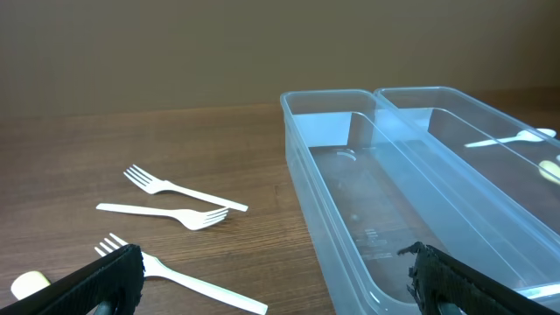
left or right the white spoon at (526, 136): Right
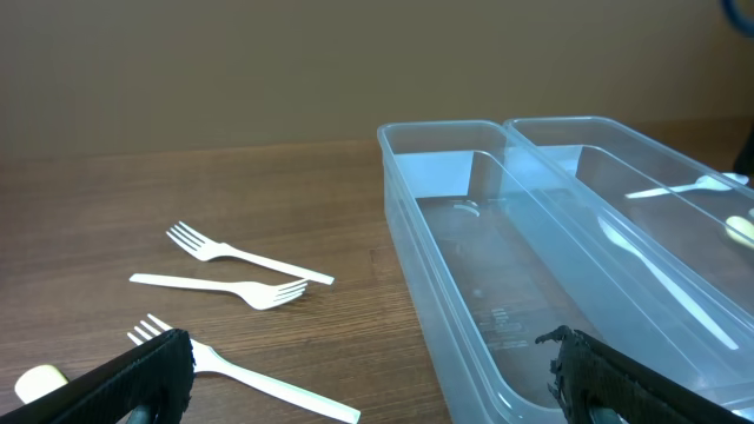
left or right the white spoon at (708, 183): Right
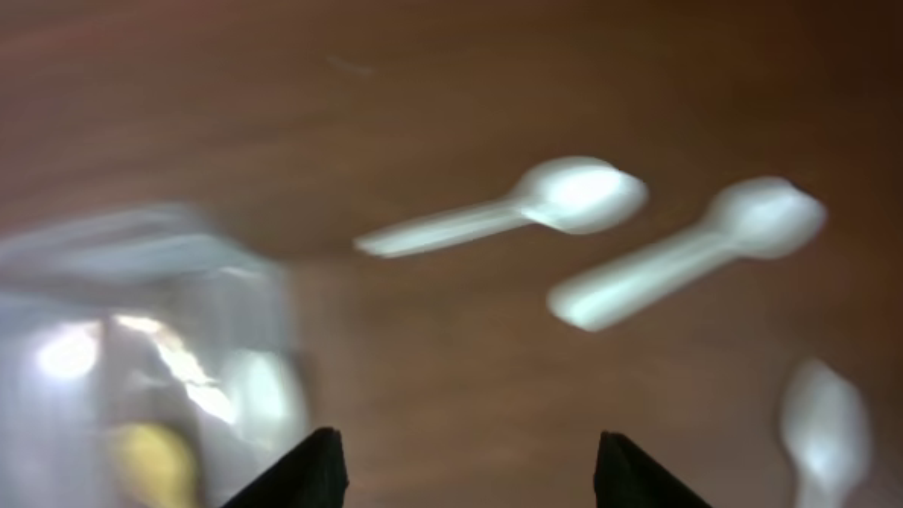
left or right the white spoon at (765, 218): Right
